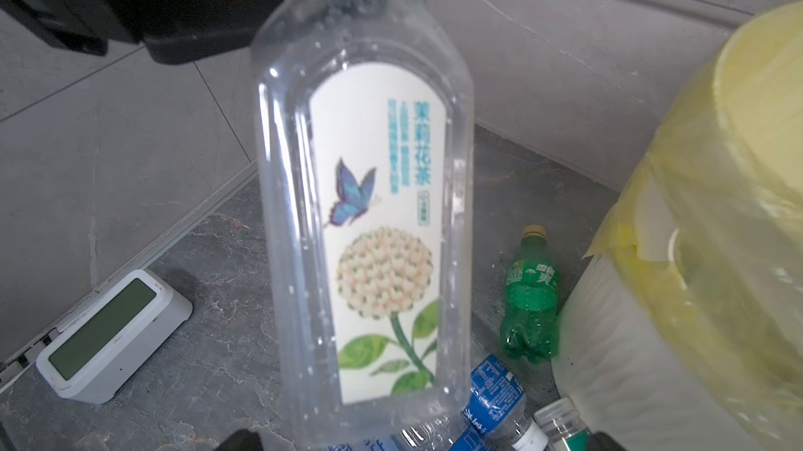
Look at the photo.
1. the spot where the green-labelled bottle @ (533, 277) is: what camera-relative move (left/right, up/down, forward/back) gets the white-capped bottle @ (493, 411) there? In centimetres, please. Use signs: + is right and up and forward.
+5.9, +11.3, +6.6
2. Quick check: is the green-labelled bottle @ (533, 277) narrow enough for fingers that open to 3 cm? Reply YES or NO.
NO
